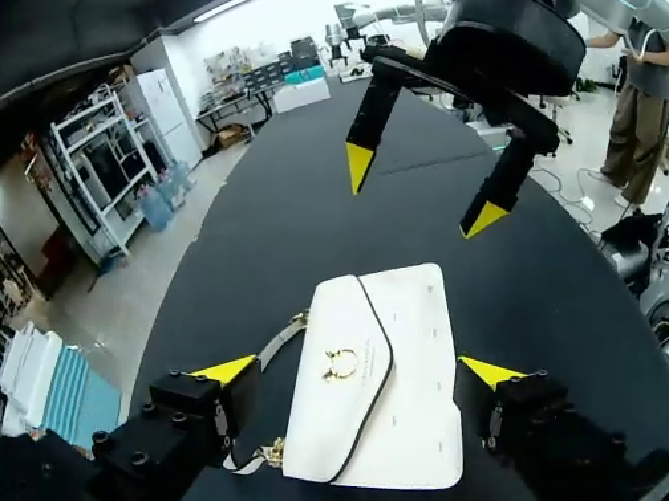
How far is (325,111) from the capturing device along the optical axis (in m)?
1.151

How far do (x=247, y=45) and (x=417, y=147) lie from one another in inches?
214.88

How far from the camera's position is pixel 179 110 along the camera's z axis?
411.3 centimetres

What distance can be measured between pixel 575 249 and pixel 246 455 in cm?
47.0

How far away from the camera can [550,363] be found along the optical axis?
19.7 cm

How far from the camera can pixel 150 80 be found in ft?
10.759

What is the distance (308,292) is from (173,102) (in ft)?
17.486

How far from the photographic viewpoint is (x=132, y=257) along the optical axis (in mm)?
2695

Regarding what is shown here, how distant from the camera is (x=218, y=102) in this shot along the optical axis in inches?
183.08

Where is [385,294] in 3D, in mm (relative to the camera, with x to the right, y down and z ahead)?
(48, 42, 260)

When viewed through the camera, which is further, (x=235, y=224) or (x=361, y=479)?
(x=235, y=224)

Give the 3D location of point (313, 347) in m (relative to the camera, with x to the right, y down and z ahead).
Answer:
(-0.019, 0.087, 0.243)

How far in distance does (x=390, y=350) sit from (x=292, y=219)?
0.359 meters

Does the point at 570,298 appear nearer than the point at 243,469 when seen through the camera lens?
No

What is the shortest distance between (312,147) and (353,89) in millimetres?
963

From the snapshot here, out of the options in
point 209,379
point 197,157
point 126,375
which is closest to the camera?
point 209,379

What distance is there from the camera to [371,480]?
0.141 m

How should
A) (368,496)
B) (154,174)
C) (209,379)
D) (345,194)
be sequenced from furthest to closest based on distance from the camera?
(154,174), (345,194), (368,496), (209,379)

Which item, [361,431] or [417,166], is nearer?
[361,431]

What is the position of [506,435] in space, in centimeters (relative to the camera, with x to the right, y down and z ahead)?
(4.9, 5.4, 5.7)

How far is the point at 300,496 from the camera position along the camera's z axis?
178mm

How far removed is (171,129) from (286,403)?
5074 millimetres

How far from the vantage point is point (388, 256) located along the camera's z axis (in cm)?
37.3
